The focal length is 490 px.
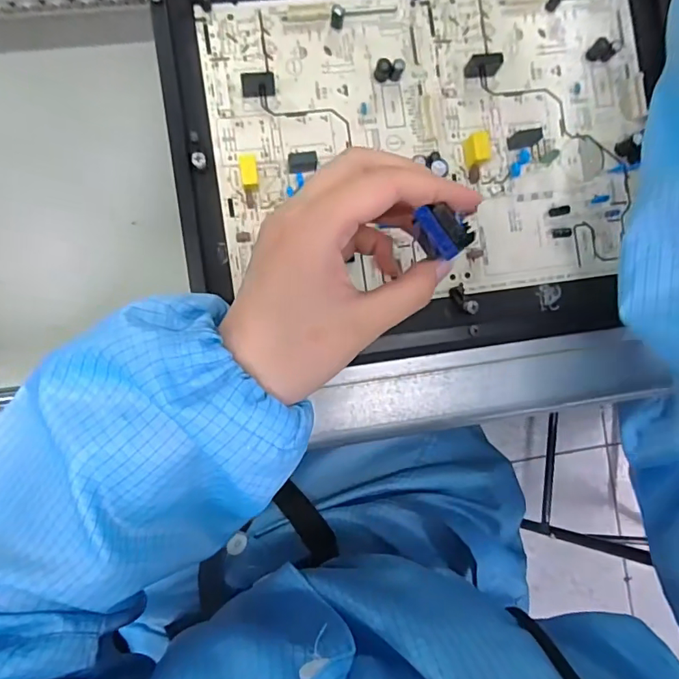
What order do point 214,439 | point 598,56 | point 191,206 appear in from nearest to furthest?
point 214,439 < point 191,206 < point 598,56

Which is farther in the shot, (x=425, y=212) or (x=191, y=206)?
(x=191, y=206)

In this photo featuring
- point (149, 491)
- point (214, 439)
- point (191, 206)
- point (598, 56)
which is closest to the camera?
point (214, 439)

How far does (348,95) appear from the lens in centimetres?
31.8

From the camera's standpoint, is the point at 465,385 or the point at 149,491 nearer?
the point at 149,491

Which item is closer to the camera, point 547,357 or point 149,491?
point 149,491

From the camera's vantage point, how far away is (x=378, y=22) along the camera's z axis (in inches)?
12.70

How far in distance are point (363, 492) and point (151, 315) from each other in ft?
0.979

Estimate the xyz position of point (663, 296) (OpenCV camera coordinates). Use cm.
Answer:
(16.1, -2.1, 24.7)

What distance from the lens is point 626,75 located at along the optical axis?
1.112ft

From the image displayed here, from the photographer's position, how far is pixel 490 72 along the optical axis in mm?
328

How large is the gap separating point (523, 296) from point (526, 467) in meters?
0.875

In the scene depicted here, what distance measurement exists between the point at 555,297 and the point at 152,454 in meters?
0.265

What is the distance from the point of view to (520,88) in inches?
13.07

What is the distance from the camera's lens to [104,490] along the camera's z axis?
0.208 meters

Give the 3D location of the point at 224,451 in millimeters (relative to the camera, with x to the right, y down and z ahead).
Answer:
(-45, 43, 188)

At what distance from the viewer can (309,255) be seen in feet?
0.632

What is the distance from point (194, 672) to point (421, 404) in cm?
18.4

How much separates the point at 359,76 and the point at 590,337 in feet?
0.744

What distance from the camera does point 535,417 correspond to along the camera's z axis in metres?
1.061

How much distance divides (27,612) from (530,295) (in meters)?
0.329

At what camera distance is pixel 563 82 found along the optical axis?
0.333 metres

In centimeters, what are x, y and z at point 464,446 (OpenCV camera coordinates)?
(12.5, 10.7, 48.7)
